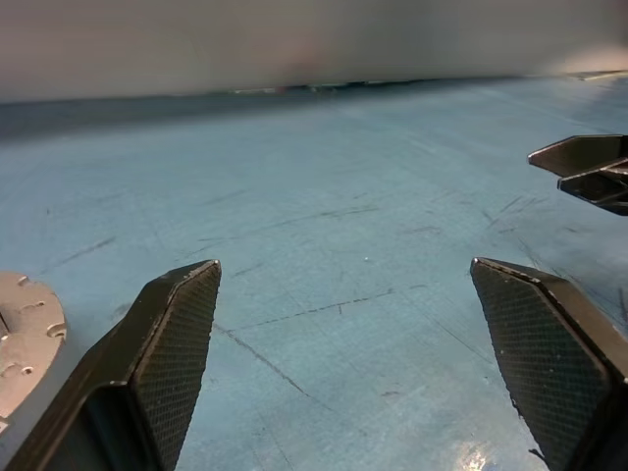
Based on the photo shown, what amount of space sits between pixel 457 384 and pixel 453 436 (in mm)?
26

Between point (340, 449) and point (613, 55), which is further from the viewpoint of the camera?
point (613, 55)

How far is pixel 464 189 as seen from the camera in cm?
33.6

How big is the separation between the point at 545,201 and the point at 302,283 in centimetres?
23.6

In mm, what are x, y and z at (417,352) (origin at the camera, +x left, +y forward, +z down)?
(-50, 185, 54)

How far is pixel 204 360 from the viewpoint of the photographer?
9.5 centimetres

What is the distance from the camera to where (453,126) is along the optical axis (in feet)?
1.585

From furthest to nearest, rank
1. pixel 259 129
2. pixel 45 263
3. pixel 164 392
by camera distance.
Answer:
pixel 259 129, pixel 45 263, pixel 164 392

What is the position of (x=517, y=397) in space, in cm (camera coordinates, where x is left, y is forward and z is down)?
(-4.6, 8.5, 3.5)

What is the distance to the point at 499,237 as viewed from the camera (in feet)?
0.898

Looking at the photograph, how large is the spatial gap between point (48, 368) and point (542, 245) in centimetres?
28.9

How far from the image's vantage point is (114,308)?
7.76 inches

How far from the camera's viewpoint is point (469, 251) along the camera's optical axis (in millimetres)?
258

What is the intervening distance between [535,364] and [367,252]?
6.84 inches

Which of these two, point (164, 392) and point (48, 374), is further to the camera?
point (48, 374)

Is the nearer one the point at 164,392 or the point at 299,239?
the point at 164,392

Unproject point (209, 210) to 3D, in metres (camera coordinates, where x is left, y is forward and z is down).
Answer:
(0.076, 0.283, -0.021)

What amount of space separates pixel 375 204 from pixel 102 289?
19.8cm

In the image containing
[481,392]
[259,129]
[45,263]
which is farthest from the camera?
[259,129]

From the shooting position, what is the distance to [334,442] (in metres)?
0.146

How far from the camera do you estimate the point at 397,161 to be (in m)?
0.381

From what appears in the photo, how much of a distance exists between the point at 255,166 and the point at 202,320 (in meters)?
0.275

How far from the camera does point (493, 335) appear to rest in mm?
99
